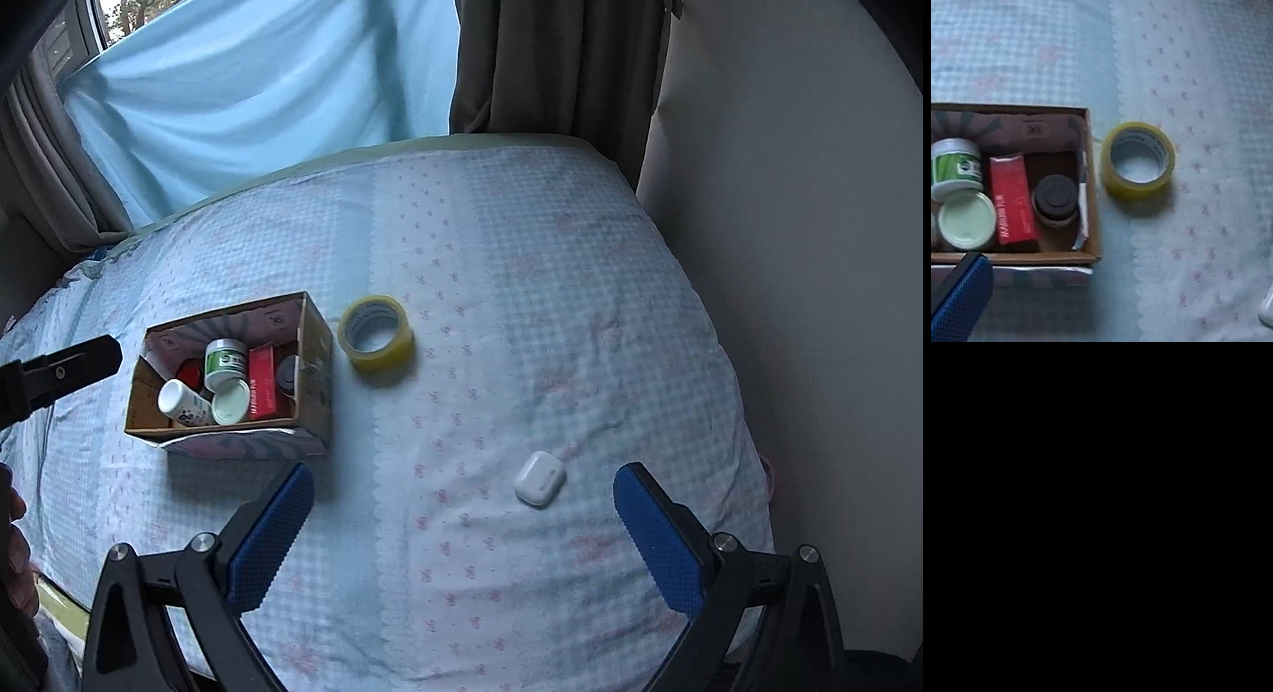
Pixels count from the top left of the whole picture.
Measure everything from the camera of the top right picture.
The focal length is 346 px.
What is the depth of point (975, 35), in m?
0.50
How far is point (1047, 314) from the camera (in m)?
0.36
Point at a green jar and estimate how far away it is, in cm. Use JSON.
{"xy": [954, 165], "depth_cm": 34.3}
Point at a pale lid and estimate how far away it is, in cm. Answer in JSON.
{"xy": [966, 220], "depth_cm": 34.7}
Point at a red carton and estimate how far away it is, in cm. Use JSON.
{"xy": [1012, 202], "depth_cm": 36.7}
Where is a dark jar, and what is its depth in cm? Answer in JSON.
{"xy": [1056, 200], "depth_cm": 37.3}
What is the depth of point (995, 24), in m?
0.52
